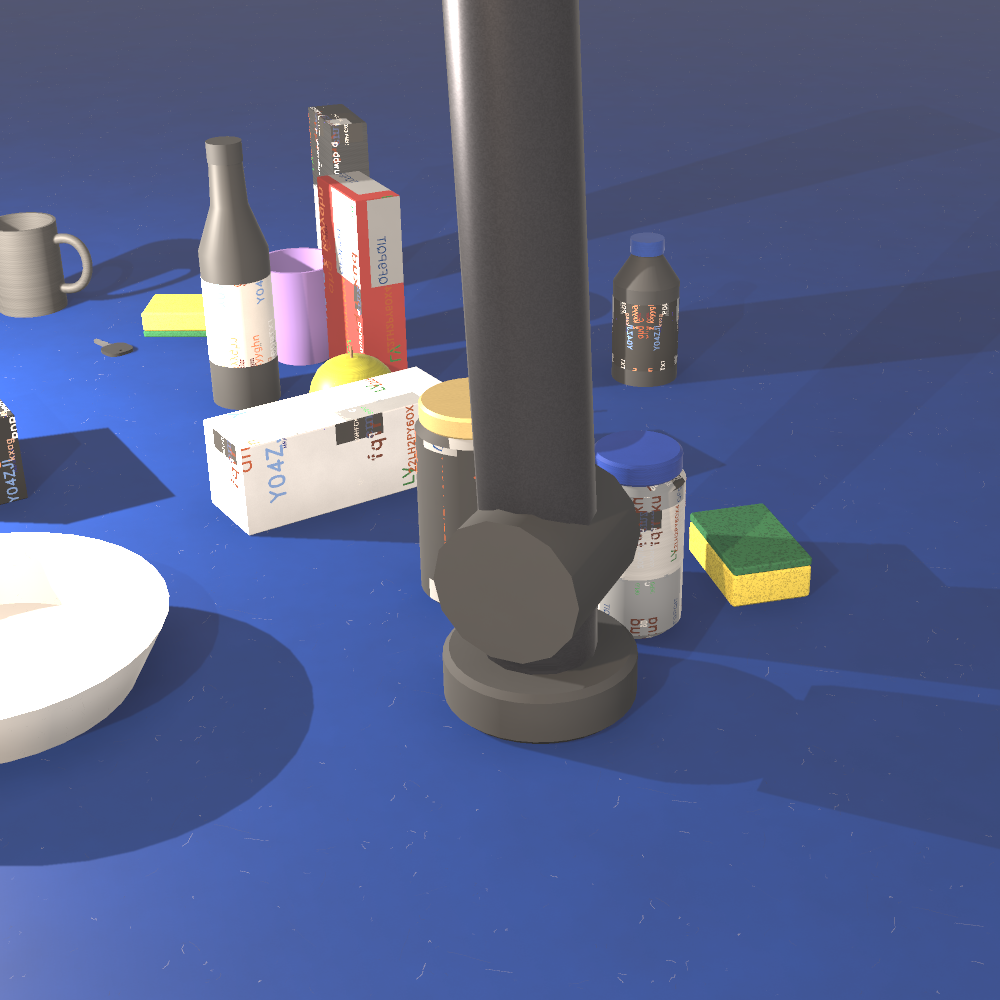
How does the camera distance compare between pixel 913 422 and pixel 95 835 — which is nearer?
pixel 95 835

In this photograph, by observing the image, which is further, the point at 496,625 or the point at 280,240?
the point at 280,240

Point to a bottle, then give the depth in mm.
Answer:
(645,315), 1421 mm

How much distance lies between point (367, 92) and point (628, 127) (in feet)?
1.551

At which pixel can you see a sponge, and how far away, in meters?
(749, 554), 1.102 meters

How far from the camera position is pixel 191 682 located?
1027 millimetres

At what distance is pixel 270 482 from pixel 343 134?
54.2 centimetres

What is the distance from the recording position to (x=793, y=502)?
1.240m

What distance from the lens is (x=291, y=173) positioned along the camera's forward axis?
2.127 m

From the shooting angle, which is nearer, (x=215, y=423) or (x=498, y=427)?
(x=498, y=427)

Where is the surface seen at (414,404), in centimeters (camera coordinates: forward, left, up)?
(124.4, 6.6, 7.4)

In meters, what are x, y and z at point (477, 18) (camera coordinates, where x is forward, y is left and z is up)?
(0.804, 0.011, 0.240)

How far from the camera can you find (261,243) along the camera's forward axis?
137.4 centimetres

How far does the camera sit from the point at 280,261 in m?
1.525

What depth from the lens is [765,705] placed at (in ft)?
3.256

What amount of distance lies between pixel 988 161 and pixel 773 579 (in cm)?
122.9

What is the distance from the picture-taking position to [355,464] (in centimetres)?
123.4

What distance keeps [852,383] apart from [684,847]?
0.684 metres

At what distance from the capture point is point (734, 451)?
1325mm
